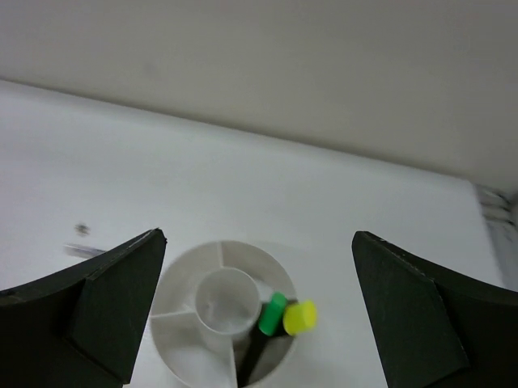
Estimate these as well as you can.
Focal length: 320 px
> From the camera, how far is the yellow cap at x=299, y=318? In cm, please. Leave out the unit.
28.5
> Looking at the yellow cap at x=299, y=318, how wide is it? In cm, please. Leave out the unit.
2.3
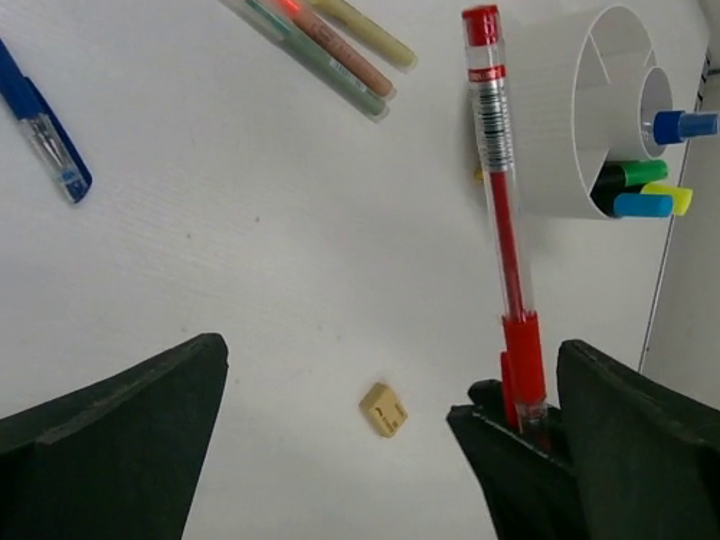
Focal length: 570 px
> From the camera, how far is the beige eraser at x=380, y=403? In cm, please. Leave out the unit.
37.1
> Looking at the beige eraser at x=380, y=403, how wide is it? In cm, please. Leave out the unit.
2.4
